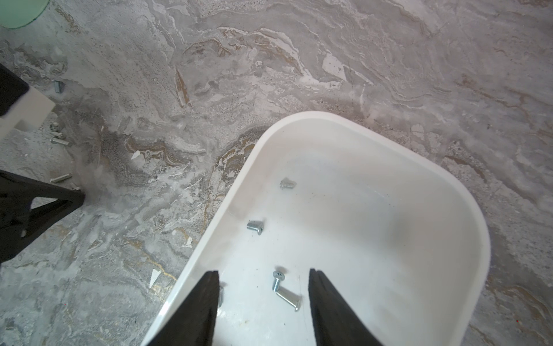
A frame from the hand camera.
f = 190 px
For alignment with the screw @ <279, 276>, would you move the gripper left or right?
Right.
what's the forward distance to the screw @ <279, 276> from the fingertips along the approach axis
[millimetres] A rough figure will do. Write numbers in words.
Sixty-three millimetres.
